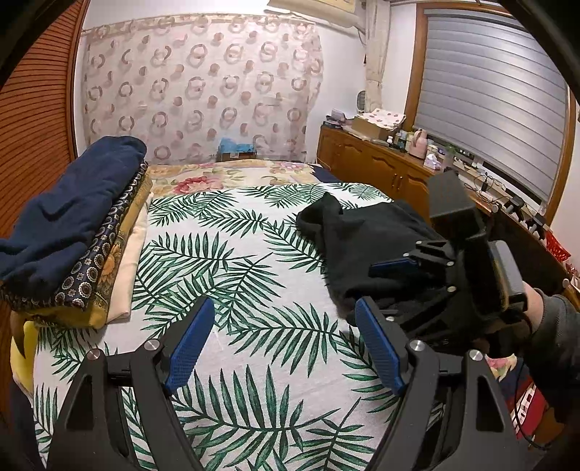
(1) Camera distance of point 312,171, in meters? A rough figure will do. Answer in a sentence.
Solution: The camera is 1.5 m from point 312,171.
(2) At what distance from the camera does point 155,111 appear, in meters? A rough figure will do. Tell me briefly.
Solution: Depth: 1.5 m.
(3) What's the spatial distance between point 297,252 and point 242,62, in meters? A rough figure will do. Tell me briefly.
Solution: About 2.1 m.
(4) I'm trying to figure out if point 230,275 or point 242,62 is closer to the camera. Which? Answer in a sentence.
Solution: That's point 230,275.
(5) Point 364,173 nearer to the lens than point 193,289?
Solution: No.
